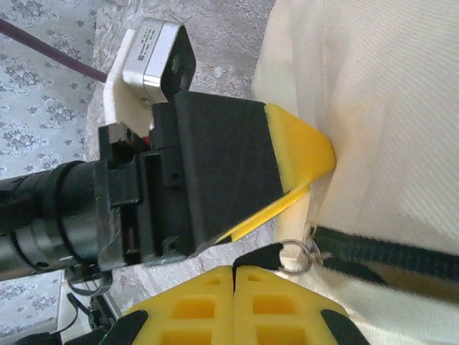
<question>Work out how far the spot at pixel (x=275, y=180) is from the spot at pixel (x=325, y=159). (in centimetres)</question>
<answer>About 3.2 centimetres.</answer>
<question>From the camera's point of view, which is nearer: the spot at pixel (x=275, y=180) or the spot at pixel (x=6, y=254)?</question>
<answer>The spot at pixel (x=275, y=180).</answer>
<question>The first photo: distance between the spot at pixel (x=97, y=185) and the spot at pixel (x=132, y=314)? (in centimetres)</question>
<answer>About 5.7 centimetres.</answer>
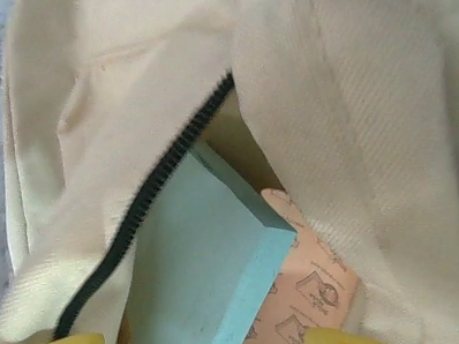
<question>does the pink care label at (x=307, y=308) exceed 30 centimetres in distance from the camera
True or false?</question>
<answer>False.</answer>
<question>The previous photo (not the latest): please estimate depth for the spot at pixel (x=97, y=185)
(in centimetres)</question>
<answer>About 10.4 centimetres.</answer>
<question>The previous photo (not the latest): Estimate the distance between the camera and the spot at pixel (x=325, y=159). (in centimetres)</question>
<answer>About 11.7 centimetres.</answer>
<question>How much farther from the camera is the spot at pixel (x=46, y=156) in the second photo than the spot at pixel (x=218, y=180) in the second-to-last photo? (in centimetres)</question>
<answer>12.8 centimetres.</answer>
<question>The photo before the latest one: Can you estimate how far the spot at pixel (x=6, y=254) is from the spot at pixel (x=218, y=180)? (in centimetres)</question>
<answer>About 10.8 centimetres.</answer>
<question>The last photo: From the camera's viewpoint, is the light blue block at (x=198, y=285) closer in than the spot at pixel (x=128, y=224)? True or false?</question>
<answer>False.</answer>
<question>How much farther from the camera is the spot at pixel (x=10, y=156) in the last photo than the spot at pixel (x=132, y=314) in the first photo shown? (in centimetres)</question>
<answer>16.0 centimetres.</answer>
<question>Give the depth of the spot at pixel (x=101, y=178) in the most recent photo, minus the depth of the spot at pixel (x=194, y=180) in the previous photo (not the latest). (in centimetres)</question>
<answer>2.4 centimetres.</answer>
